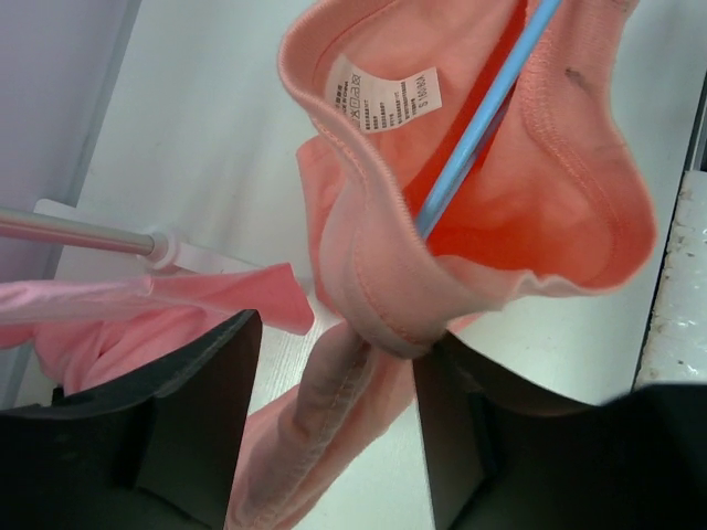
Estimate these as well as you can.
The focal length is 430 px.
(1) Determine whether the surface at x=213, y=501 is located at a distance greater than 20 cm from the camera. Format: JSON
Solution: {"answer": false}
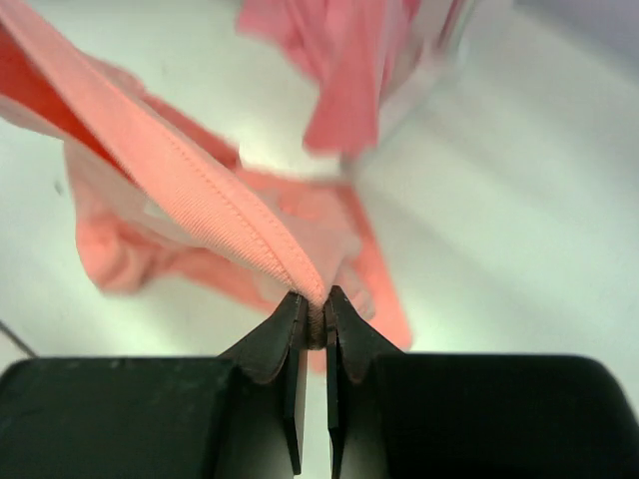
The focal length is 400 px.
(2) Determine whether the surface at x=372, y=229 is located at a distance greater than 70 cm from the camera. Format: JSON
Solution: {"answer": false}
